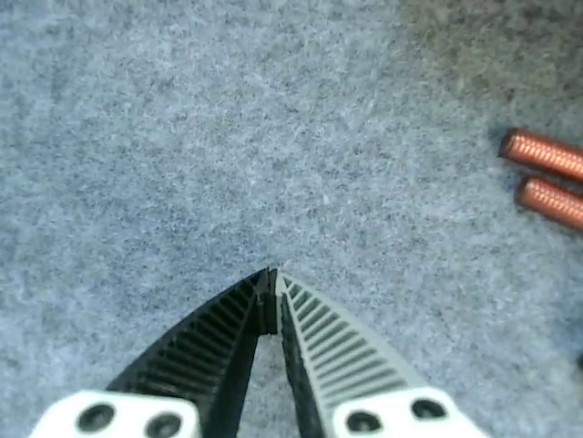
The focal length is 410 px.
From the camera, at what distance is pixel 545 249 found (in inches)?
4.95

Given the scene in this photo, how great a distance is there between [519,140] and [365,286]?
0.203 feet

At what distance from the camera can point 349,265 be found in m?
0.129

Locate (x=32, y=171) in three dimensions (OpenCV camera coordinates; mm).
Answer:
(-83, -15, 132)

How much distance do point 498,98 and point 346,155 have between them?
4.9 cm

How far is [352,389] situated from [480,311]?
6.6 cm

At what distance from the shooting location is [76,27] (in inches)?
5.13

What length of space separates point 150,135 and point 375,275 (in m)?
0.083

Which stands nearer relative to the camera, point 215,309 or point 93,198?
point 215,309

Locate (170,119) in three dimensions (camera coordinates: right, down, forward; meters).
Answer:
(-0.038, -0.031, 0.130)

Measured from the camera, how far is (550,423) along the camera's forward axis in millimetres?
127

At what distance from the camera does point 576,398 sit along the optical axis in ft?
0.415

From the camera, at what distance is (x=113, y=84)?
0.130m

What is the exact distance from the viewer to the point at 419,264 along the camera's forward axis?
12.8 cm

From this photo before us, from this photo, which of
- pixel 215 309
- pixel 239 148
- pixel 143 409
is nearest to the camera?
pixel 143 409

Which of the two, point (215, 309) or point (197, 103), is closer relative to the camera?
point (215, 309)

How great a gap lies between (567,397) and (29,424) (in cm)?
17.2

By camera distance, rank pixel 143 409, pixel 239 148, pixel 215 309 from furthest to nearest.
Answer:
1. pixel 239 148
2. pixel 215 309
3. pixel 143 409

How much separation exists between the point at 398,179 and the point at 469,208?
0.023 m

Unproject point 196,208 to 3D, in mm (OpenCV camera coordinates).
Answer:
(-30, -3, 130)

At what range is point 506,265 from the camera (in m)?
0.127

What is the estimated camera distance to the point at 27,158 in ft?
0.434
